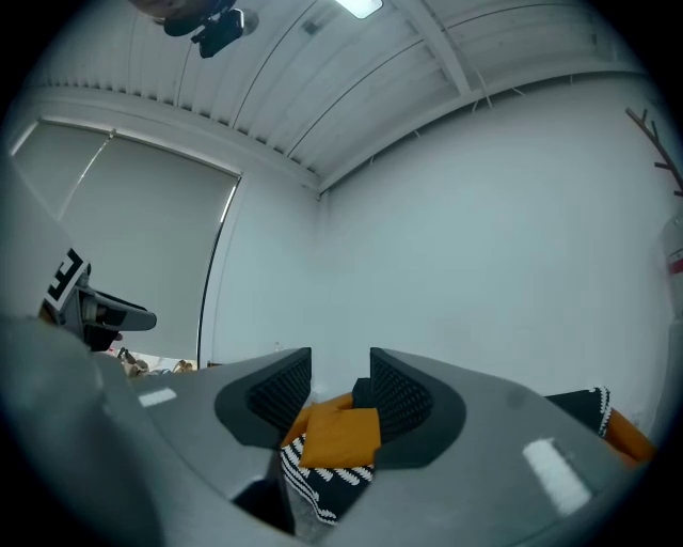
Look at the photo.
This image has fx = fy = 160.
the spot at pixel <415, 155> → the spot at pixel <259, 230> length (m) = 1.62
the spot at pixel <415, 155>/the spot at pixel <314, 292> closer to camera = spot at pixel <415, 155>
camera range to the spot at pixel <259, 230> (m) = 1.45
